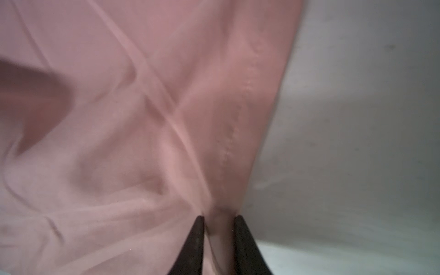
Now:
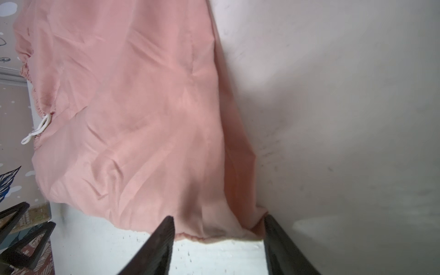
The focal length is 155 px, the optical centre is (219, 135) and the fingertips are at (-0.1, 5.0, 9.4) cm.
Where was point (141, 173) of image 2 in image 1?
[101, 253]
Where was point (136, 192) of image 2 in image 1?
[85, 269]
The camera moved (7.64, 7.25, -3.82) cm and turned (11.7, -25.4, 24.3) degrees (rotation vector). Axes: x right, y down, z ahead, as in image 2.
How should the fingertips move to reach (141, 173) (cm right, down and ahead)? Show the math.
Match in image 1: (101, 253)
Lens distortion: small
Corrected for the turn = (101, 253) rotated by (-11.7, 25.4, -24.3) degrees = (235, 316)
Shift in y = 316 - 173 = 143 px
Pixels from centre = 316 - 135 = 181 px
Depth = (focal length * move down - pixels from centre * move ahead) / shift = (155 * 7.25 - 181 * (-3.82)) / 143 = (1123.75 - (-691.42)) / 143 = 1815.17 / 143 = 12.7 cm
Right of the camera = (x - centre x) * depth / focal length = (141 - 219) * 12.7 / 155 = -6.4 cm
Down from the camera = (y - centre y) * depth / focal length = (173 - 135) * 12.7 / 155 = 3.1 cm
From the fingertips = (right, down, depth) - fingertips = (-6.4, 3.1, 12.7) - (-0.1, 5.0, 9.4) = (-6.3, -1.9, 3.3) cm
Would the fingertips close on that exact spot? no
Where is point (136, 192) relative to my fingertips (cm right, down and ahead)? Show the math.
Match in image 1: (85, 269)
Lens distortion: small
Corrected for the turn = (85, 269) rotated by (-11.7, 25.4, -24.3) degrees = (227, 336)
Shift in y = 336 - 192 = 144 px
Pixels from centre = 336 - 135 = 201 px
Depth = (focal length * move down - pixels from centre * move ahead) / shift = (155 * 7.25 - 201 * (-3.82)) / 144 = (1123.75 - (-767.82)) / 144 = 1891.57 / 144 = 13.1 cm
Right of the camera ~ -7.1 cm
Down from the camera ~ 4.6 cm
From the fingertips = (right, down, depth) - fingertips = (-7.1, 4.6, 13.1) - (-0.1, 5.0, 9.4) = (-7.0, -0.4, 3.7) cm
Would the fingertips close on that exact spot? no
